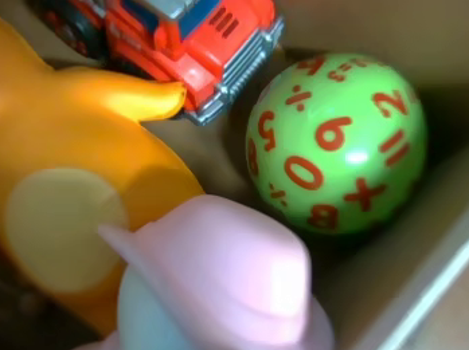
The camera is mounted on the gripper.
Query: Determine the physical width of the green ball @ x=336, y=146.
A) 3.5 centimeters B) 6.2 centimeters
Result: B
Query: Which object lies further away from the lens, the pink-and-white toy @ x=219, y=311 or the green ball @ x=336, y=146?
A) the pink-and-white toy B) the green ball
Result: B
